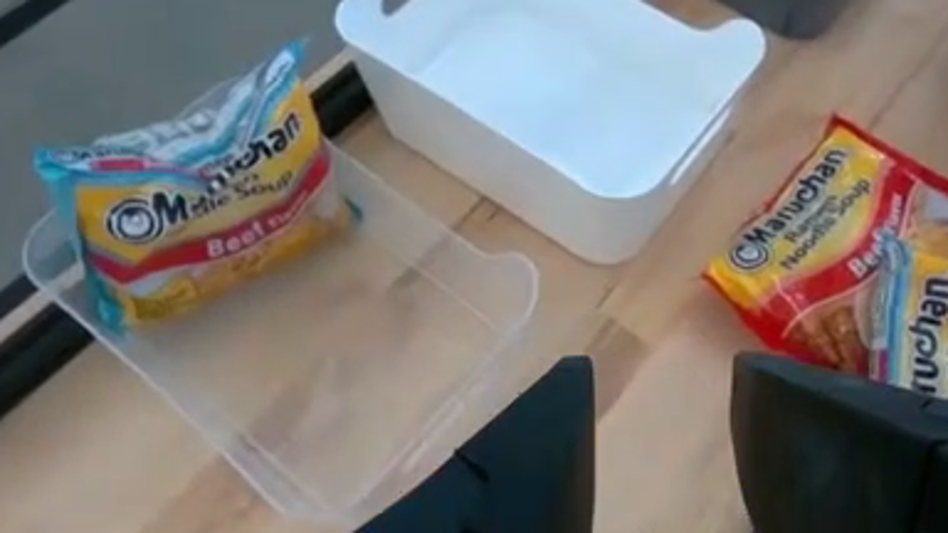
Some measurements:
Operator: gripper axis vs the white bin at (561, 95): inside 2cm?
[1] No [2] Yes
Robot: 1
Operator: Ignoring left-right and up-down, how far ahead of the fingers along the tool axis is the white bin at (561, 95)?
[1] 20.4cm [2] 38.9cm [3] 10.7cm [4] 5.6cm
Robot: 2
